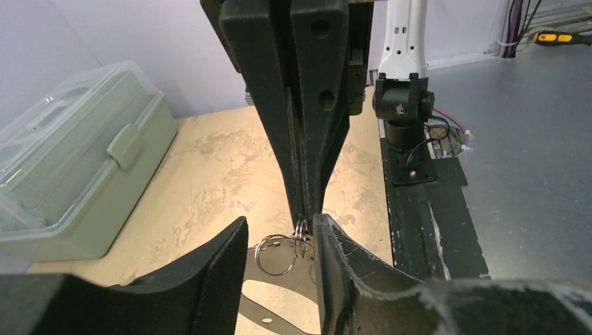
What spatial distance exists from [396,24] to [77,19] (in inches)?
31.37

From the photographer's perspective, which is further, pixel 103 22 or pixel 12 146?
pixel 103 22

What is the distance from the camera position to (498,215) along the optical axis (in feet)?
1.371

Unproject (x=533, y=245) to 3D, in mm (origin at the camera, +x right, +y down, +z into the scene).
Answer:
(296, 96, 378)

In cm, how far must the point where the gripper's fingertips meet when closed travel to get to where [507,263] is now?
36.0

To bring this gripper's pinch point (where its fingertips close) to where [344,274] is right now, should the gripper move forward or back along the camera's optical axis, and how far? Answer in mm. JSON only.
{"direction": "back", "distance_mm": 69}

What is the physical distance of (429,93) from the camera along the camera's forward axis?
45.1 cm

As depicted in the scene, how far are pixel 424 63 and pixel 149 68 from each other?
734 millimetres

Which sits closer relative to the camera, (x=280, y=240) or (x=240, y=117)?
(x=280, y=240)

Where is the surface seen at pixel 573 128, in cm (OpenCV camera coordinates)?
(44.9, -6.9, 48.8)

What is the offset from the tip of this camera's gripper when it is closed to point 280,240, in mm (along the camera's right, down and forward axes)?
(-4, 16, 25)

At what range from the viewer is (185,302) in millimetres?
60

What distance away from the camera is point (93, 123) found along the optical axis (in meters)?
0.573

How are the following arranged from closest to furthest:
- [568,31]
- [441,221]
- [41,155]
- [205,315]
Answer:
[205,315], [441,221], [41,155], [568,31]

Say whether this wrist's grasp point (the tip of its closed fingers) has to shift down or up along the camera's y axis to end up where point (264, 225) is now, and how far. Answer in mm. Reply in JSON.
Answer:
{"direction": "down", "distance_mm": 71}

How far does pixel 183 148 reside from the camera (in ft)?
2.497

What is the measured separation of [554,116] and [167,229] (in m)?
0.727

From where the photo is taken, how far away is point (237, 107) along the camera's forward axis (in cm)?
89.2

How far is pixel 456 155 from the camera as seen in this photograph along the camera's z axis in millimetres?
510

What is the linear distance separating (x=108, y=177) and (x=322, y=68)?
58.7 centimetres

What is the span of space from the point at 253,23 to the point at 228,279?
0.095 m

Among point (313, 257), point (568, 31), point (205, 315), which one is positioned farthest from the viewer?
point (568, 31)

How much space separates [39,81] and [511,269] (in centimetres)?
96.8

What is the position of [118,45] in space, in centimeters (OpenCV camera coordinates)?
(-48.7, -33.4, 79.2)

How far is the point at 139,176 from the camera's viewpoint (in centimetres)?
65.7

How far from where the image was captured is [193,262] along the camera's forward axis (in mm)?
86
